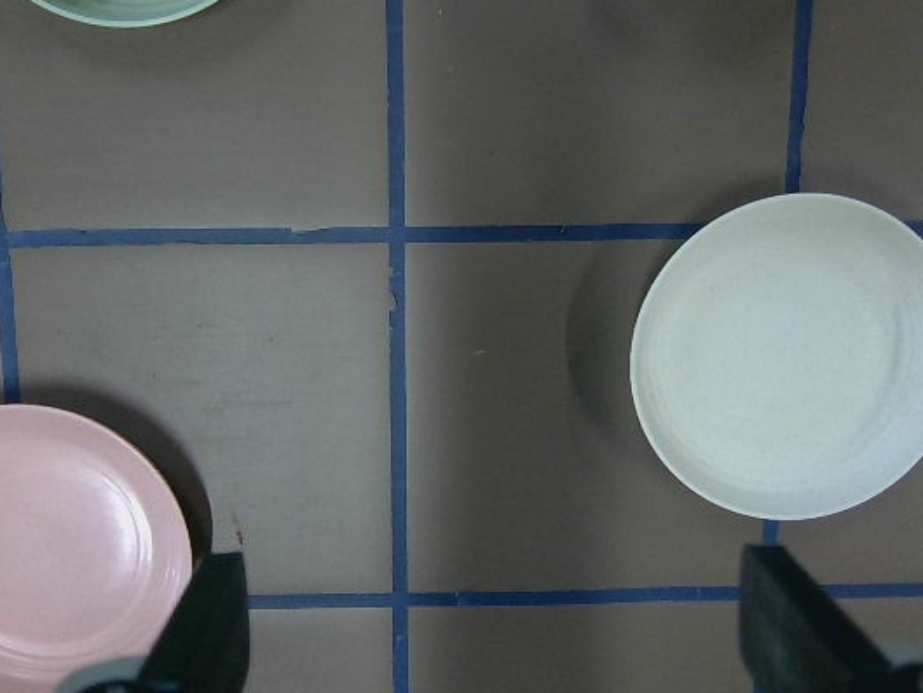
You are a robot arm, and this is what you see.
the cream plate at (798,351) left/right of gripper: Right
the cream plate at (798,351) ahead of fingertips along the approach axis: 346 millimetres
